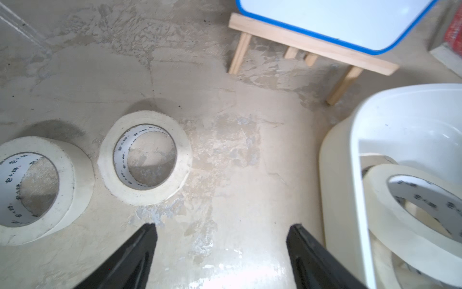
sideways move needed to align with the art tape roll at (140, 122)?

left 110 mm

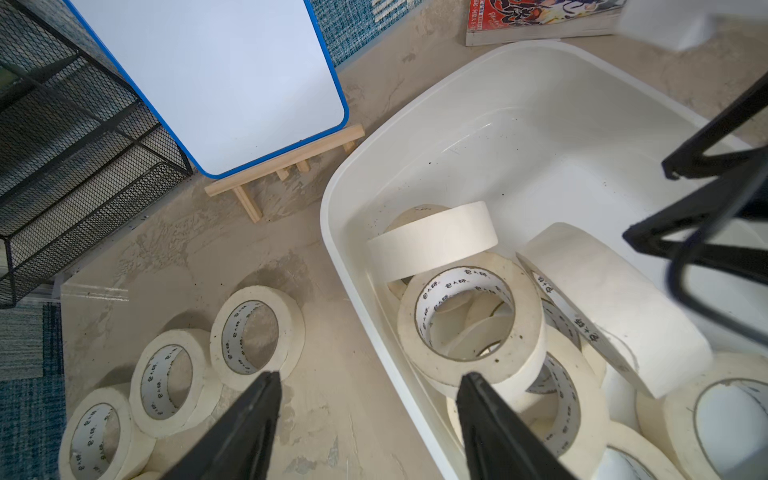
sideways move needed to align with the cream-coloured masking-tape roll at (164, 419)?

left 255 mm

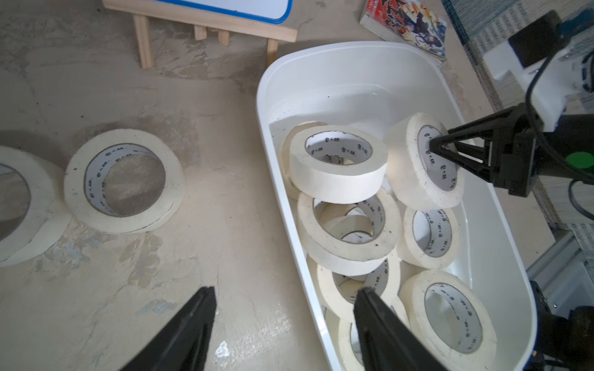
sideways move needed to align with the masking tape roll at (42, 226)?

left 245 mm

